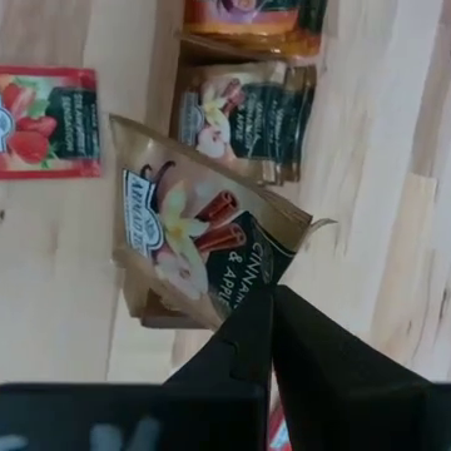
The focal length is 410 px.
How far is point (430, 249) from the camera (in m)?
0.366
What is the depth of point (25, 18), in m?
0.233
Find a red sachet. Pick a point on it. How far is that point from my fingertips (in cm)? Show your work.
Where the fingertips would meet: at (269, 297), depth ≈ 10.9 cm
Red sachet: at (26, 105), depth ≈ 23.6 cm
Ahead = object depth - fingertip depth = 23.6 - 10.9 = 12.7 cm
Right of the fingertips ≈ -13.0 cm
Down from the fingertips ≈ -9.0 cm
Total distance = √(ahead² + right² + down²) = √(12.7² + (-13.0)² + (-9.0)²) = 20.3 cm
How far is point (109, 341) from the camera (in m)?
0.280
